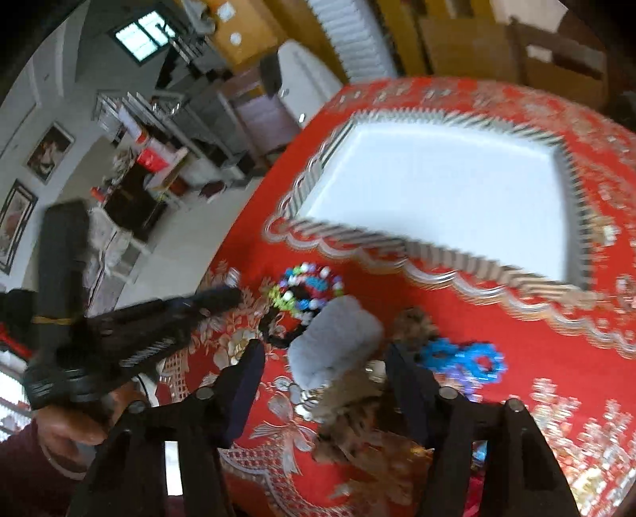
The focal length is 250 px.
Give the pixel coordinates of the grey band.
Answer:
[338,337]

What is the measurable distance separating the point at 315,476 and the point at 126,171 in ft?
11.744

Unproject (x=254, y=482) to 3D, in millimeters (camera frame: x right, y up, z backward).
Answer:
(-69, -209, -186)

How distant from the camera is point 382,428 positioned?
14.4 cm

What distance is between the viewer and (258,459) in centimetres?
19.8

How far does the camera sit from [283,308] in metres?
0.253

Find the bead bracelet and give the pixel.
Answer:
(309, 286)

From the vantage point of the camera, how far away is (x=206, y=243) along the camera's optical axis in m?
1.834

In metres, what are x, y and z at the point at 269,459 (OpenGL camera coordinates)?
(-0.051, -0.176, -0.194)

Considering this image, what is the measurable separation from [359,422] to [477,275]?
15.5 centimetres

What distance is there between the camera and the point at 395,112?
0.288 m

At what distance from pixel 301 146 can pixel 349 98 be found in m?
0.194

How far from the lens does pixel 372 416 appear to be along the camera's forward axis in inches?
5.62

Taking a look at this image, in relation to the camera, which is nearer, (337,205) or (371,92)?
(337,205)

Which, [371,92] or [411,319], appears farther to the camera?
[371,92]

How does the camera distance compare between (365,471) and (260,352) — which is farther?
(365,471)

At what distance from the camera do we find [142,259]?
2.453 meters

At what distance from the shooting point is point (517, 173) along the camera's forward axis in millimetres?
201

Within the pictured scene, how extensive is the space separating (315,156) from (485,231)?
0.949ft
